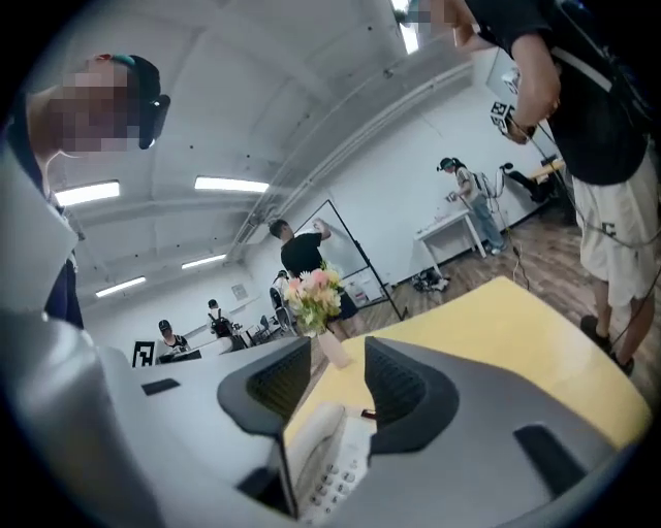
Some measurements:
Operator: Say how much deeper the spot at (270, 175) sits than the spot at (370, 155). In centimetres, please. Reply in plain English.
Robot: About 62 cm further away.
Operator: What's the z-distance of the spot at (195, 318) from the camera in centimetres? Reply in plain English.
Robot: 394 cm, roughly.
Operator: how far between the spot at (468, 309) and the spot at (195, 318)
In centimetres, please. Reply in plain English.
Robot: About 625 cm, straight-line.
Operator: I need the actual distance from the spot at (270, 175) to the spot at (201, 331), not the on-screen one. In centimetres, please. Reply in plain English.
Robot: Around 517 cm.
